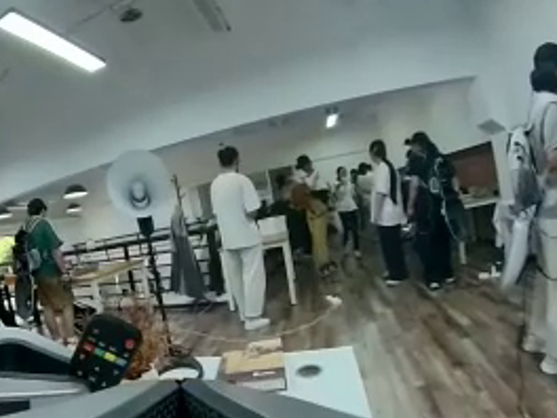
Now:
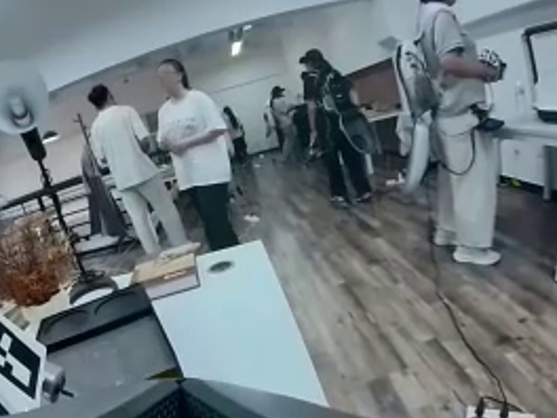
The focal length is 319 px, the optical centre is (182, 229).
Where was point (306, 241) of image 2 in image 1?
[390, 333]
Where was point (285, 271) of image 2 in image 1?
[364, 364]
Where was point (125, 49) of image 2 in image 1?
[227, 118]
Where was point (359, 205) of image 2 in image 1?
[448, 297]
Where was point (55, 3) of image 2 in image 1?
[165, 68]
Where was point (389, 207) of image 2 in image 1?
[479, 304]
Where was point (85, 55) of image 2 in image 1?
[189, 121]
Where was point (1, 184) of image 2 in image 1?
[90, 226]
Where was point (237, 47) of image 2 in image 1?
[332, 120]
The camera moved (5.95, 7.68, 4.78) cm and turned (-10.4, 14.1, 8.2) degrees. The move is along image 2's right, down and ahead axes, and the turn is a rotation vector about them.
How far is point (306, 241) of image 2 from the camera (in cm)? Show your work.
Same point in image 1: (390, 333)
Lens distortion: too large to triangulate
Depth by eye: about 256.3 cm
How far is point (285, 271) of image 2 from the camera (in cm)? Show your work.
Same point in image 1: (364, 364)
Lens distortion: too large to triangulate
Depth by eye: about 223.6 cm
